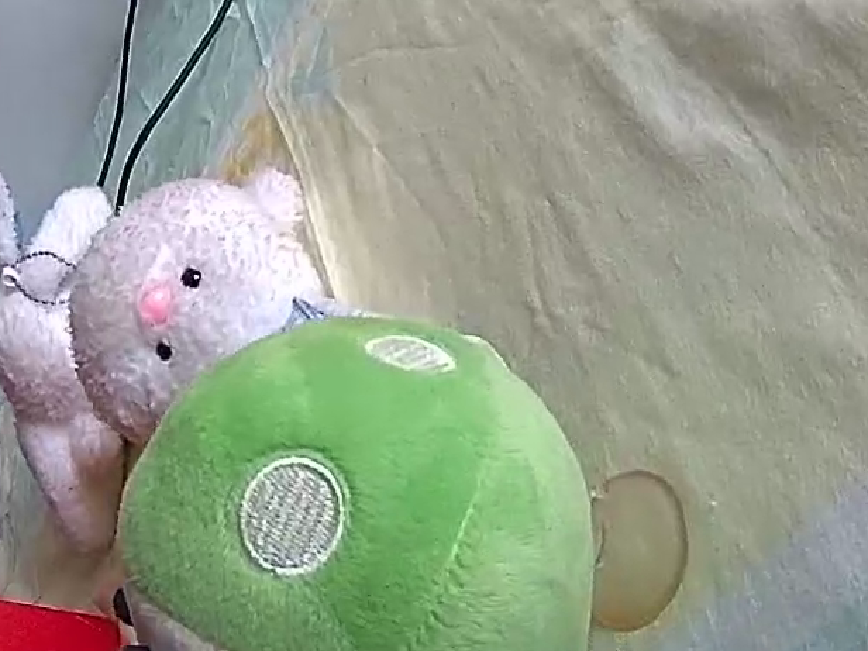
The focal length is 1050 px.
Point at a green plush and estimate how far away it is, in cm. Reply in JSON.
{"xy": [355, 534], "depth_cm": 11.7}
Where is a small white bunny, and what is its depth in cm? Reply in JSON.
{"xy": [73, 451], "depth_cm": 43.5}
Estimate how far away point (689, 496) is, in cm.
17.3
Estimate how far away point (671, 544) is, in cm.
17.5
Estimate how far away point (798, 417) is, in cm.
15.6
